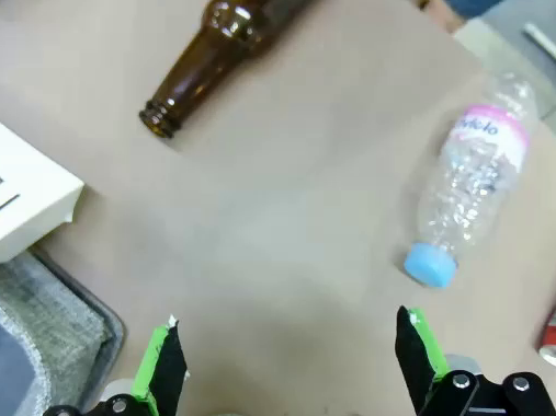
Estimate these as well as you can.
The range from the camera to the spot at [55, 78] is 0.22 metres.
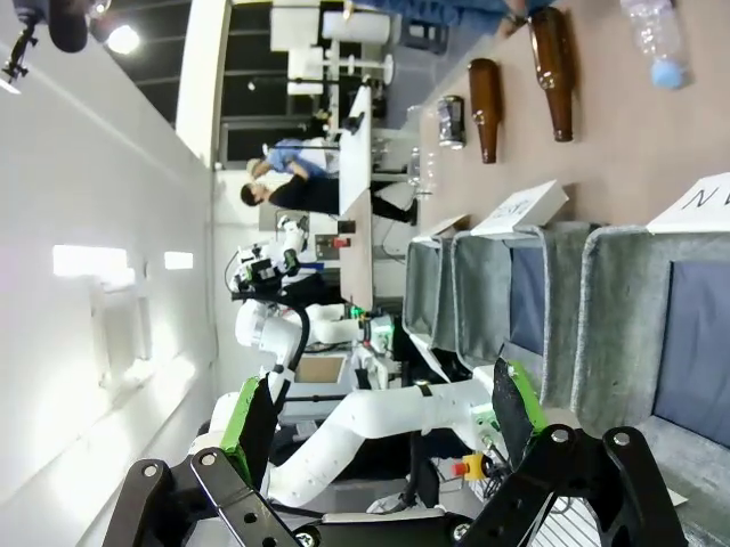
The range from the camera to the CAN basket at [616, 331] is 0.34 metres.
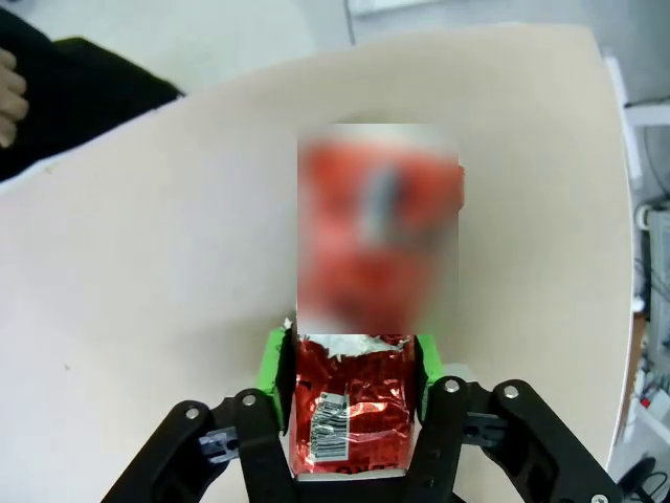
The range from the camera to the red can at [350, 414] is 0.11 metres.
